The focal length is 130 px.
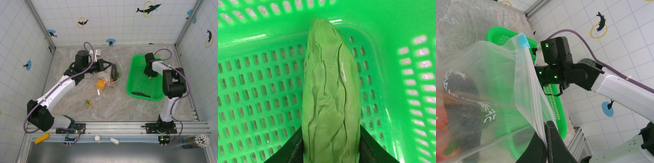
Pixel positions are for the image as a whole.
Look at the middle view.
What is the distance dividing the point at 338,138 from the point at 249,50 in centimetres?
12.2

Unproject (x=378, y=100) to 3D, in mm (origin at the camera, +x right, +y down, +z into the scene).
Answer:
(55, 21, 148)

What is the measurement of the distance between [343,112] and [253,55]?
113mm

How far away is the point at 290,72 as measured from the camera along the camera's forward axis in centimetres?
13.8

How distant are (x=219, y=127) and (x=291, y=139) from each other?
0.115m

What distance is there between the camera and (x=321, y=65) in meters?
0.078

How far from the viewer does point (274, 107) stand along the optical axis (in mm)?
138

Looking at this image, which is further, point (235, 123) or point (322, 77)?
point (235, 123)

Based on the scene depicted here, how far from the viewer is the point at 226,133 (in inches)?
5.31

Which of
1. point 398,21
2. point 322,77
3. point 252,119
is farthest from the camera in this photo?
point 252,119

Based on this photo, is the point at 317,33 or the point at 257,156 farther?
the point at 257,156

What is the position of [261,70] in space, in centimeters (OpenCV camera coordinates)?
(-6.9, -1.2, 13.6)

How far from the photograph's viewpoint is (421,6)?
101mm

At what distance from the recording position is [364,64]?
5.71 inches

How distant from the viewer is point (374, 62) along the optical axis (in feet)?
0.479

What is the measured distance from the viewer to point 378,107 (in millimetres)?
148
